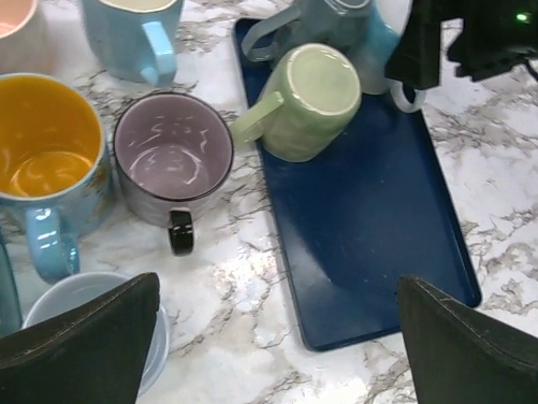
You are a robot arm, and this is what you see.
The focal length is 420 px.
### Would you be wrong to say the dark blue rectangular tray @ (364,213) is in neither the centre nor the right of the picture? Format: JSON
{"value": "yes"}

### Suppose a detector swapped the horizontal pixel positions of the purple cup @ (174,146) and the green mug @ (309,98), with x growing rightward. Would the x-value it gives the green mug @ (309,98) be too large or too small? Format: JSON
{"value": "too small"}

### Reading the scene left to right like a line of text, which comes first, the purple cup @ (174,146) or the green mug @ (309,98)? Format: JSON
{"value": "the purple cup"}

### If you convert top-origin pixel y to y-up coordinates using y' = height - y, which has the smaller y', the purple cup @ (174,146) or the blue mug @ (143,49)? Format: JSON
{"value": "the purple cup"}

